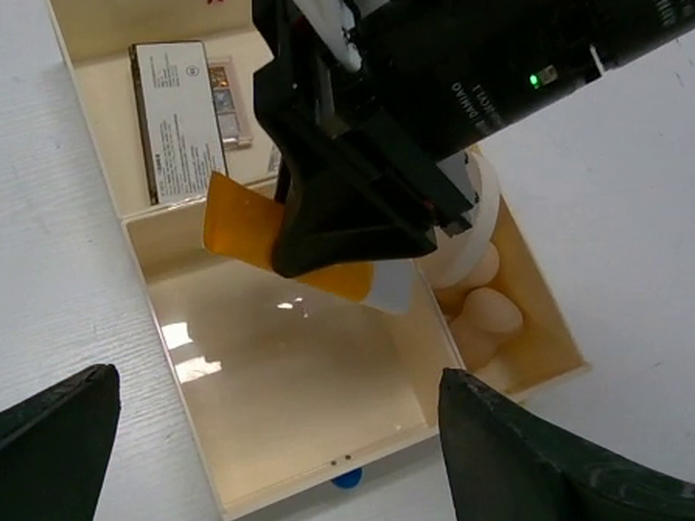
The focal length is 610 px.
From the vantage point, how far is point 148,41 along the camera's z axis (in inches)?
17.38

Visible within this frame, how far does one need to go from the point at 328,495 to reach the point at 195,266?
16.8 cm

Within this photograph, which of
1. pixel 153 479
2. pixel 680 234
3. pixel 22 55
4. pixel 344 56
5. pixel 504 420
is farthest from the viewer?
pixel 680 234

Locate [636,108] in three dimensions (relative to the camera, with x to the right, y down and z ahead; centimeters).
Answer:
(24.0, -12.6, 53.9)

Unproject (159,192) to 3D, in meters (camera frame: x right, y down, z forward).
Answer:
(-0.119, -0.043, 0.382)

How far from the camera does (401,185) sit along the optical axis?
0.738ft

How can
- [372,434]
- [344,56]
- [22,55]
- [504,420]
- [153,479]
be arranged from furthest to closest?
[22,55]
[372,434]
[153,479]
[344,56]
[504,420]

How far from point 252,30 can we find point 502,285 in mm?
265

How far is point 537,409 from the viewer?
418 millimetres

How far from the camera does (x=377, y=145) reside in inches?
7.84

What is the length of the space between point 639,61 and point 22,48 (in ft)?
1.64

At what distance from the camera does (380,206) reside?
22.9 centimetres

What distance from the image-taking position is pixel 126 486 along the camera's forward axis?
13.27 inches

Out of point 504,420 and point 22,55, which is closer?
point 504,420

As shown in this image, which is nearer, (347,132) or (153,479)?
(347,132)

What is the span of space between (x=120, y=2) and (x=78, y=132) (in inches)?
3.51

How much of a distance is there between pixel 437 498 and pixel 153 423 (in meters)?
0.18

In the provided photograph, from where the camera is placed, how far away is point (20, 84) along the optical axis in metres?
0.41

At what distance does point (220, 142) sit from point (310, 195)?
194 mm

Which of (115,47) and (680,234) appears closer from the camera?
(115,47)

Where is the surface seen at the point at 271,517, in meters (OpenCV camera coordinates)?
(-0.045, 0.153, 0.350)

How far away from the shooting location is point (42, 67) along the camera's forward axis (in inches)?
16.62

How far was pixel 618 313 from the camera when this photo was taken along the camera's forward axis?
46.1 centimetres
